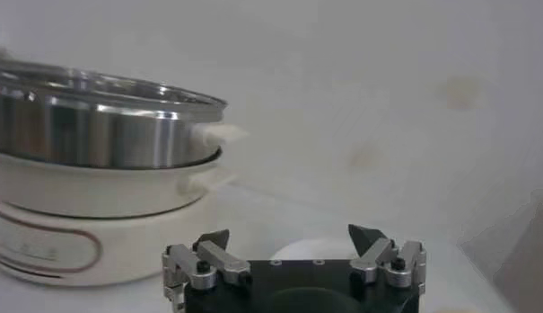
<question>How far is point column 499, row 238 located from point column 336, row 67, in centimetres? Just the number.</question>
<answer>49.7</answer>
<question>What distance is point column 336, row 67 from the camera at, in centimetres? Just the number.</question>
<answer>63.2</answer>
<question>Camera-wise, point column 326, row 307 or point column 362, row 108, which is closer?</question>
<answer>point column 326, row 307</answer>
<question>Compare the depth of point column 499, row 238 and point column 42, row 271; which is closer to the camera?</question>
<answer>point column 42, row 271</answer>
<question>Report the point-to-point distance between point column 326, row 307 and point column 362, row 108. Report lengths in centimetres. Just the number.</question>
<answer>55.5</answer>
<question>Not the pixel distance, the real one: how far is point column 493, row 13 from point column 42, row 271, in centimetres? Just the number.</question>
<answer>79.8</answer>
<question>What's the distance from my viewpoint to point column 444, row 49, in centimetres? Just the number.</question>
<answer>58.6</answer>
